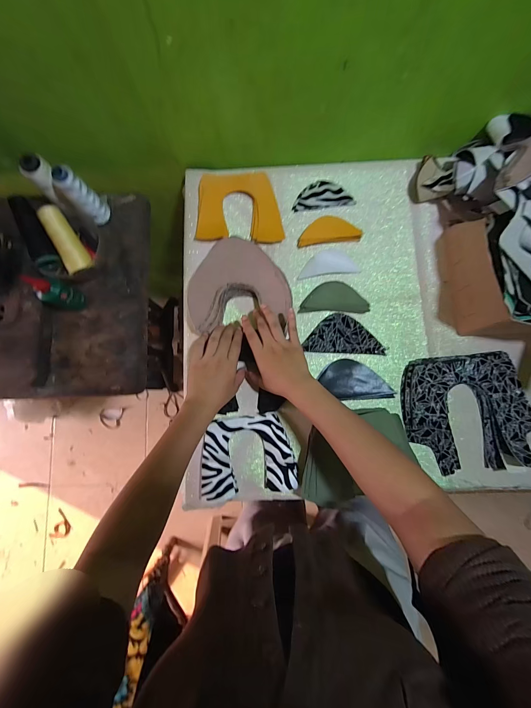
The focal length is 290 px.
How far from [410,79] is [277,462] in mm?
601

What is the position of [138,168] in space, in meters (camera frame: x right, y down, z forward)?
(-0.247, -0.362, 0.549)

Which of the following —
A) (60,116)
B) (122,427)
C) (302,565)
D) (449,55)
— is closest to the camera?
(302,565)

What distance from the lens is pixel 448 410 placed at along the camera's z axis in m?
0.480

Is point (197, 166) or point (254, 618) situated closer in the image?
point (254, 618)

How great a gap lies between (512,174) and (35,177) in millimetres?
714

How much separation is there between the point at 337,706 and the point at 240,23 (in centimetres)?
62.3

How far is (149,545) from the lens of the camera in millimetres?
332

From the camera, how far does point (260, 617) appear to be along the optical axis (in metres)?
0.227

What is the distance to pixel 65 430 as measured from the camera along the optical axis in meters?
1.193

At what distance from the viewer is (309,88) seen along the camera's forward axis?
41.0 cm

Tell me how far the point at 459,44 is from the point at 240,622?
0.678 m

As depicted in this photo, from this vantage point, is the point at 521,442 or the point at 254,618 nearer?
the point at 254,618

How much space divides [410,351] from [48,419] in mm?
1339

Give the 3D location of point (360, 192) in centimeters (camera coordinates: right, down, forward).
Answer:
(17.7, -30.3, 53.6)

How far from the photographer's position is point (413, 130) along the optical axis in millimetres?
490

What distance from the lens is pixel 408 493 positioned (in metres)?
0.310

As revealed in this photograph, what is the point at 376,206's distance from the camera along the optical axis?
1.747 feet

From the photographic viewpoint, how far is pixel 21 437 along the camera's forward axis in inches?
46.56

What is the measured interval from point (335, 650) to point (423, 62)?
64.0 centimetres

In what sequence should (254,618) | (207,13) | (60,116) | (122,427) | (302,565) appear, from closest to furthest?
(254,618)
(302,565)
(207,13)
(60,116)
(122,427)

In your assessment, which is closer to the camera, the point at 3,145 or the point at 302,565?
the point at 302,565

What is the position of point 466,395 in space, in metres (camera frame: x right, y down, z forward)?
(0.339, 0.069, 0.493)
